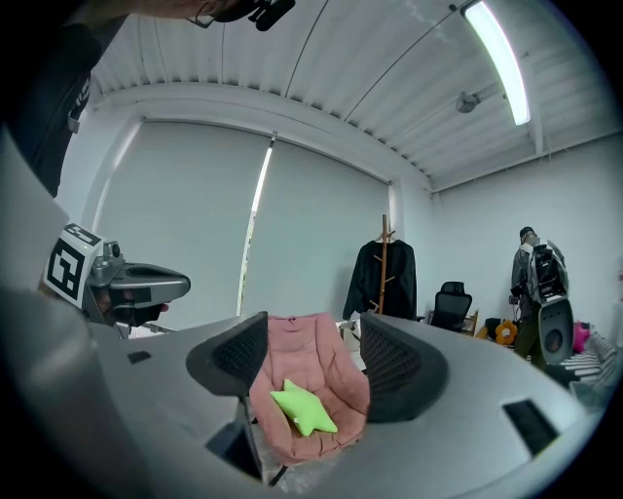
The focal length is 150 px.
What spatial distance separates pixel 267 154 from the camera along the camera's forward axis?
1480 millimetres

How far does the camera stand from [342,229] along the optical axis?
1.745 m

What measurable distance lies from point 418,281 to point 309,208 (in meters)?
1.955

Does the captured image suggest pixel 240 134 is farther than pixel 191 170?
Yes

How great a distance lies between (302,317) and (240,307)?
59.8cm

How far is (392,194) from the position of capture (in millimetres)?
2142

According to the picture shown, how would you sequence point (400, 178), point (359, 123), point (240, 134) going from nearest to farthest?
point (240, 134) → point (359, 123) → point (400, 178)

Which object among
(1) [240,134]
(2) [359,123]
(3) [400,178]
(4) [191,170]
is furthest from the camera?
(3) [400,178]

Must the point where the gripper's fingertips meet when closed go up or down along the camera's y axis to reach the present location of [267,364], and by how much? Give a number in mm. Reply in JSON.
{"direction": "down", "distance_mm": 782}

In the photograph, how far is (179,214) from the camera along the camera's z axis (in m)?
1.092

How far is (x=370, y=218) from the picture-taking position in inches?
76.90

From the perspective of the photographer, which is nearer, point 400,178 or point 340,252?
point 340,252

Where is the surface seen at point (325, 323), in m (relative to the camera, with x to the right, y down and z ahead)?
(0.100, 0.651, 1.127)

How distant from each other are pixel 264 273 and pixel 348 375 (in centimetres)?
108.5

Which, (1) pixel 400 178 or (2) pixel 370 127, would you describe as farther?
(1) pixel 400 178

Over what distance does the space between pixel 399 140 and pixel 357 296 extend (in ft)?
7.209

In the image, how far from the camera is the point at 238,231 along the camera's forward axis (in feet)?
4.272

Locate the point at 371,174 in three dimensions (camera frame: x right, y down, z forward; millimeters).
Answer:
(880, -1053, 2040)

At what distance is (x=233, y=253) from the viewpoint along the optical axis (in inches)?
49.71

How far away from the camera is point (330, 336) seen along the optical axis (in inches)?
41.17

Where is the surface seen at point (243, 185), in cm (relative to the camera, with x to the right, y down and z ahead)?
(-70.7, -59.3, 135.6)

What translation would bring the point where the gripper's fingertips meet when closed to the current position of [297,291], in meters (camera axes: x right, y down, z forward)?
(-0.158, 0.434, 1.348)

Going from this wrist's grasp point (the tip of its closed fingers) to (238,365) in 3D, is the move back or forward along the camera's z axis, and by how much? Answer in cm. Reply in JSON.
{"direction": "back", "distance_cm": 5.0}

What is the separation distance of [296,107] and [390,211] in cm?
195.2

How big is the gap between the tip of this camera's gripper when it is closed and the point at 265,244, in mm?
1359

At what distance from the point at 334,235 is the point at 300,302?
0.835 m

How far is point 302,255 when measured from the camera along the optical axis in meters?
1.515
